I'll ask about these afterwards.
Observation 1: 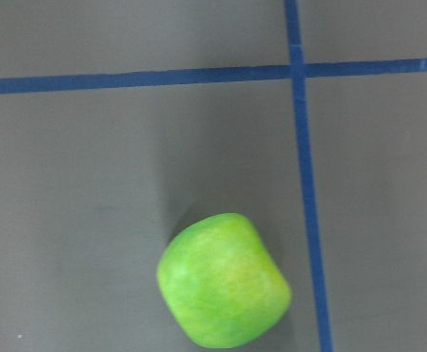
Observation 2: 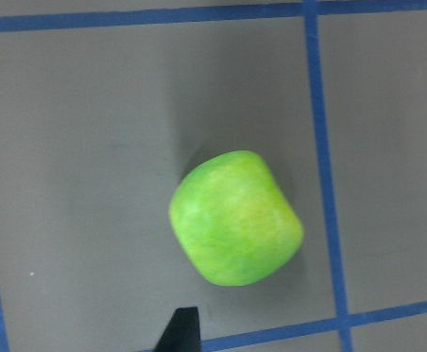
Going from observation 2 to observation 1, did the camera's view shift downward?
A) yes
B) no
B) no
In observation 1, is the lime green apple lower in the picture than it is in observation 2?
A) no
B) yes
B) yes
